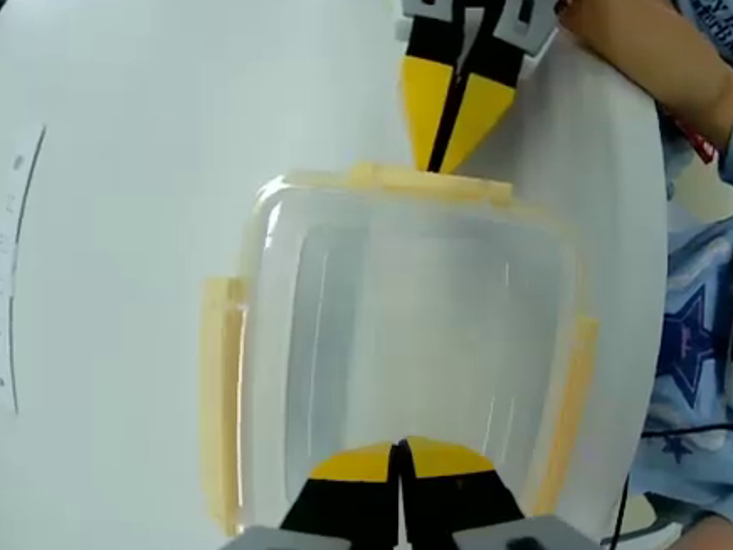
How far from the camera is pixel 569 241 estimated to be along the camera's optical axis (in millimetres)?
194

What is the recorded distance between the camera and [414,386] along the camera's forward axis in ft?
0.636

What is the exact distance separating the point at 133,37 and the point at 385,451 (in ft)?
1.226

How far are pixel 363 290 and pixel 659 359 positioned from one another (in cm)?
29.1

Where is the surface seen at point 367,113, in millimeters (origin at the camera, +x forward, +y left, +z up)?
(204, 1, 100)

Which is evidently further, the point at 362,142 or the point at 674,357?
the point at 674,357

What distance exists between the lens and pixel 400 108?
203 mm

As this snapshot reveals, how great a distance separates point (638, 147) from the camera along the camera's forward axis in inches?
7.69

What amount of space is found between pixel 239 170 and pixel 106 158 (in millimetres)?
128

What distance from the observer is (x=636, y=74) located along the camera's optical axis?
0.607 ft

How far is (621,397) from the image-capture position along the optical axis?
0.187m

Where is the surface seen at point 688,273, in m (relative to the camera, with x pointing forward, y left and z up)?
(0.239, -0.311, 0.001)

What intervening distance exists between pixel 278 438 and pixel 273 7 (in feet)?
1.010

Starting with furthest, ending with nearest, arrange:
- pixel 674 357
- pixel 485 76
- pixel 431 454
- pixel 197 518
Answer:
pixel 674 357 → pixel 197 518 → pixel 485 76 → pixel 431 454

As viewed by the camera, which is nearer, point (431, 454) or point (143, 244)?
point (431, 454)

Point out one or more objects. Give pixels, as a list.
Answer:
- clear plastic storage box [402, 342]

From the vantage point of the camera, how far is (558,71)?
201mm

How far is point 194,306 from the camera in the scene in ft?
0.664
